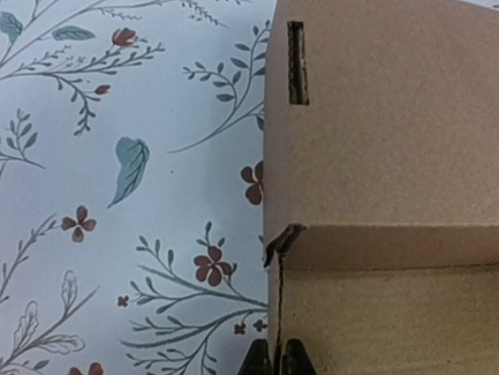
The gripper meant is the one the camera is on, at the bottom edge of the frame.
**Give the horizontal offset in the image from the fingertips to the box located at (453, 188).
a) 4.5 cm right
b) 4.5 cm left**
a

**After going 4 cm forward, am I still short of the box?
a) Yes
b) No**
b

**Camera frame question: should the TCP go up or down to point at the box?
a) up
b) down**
a

